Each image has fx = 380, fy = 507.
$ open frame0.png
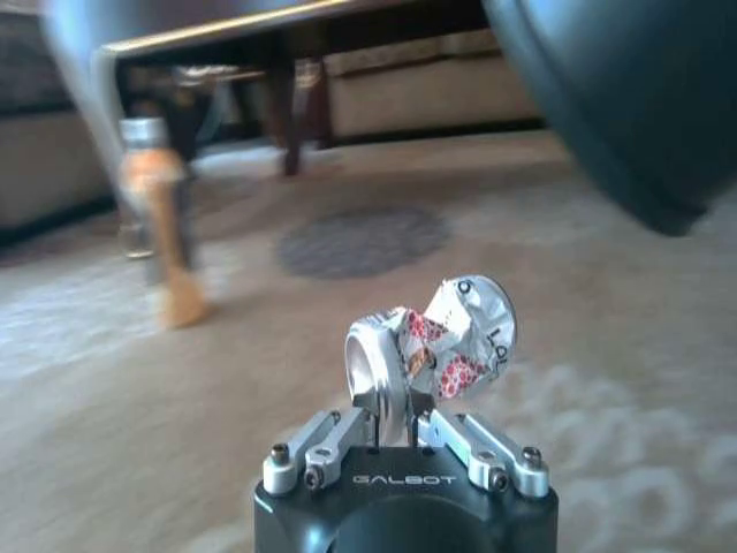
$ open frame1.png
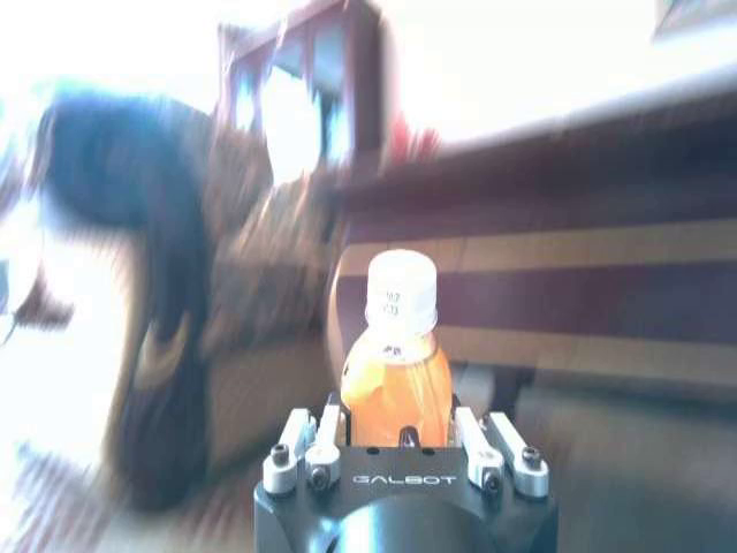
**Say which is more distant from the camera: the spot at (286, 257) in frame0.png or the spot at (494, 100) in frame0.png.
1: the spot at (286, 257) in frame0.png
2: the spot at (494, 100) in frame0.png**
2: the spot at (494, 100) in frame0.png

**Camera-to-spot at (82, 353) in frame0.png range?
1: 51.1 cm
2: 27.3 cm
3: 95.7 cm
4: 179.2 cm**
1: 51.1 cm

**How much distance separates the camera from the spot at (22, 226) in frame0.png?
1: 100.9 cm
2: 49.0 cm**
1: 100.9 cm

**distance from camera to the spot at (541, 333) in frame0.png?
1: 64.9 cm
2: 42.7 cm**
2: 42.7 cm

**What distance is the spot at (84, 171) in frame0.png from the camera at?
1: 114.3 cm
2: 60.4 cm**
1: 114.3 cm

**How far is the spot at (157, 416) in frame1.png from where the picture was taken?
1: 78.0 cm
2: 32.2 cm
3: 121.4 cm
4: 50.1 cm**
1: 78.0 cm

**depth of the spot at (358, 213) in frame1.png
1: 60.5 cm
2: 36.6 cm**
1: 60.5 cm

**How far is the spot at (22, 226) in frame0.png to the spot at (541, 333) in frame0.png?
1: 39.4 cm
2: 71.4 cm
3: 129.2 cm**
3: 129.2 cm

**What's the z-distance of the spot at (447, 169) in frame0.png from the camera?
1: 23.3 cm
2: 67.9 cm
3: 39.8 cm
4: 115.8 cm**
4: 115.8 cm

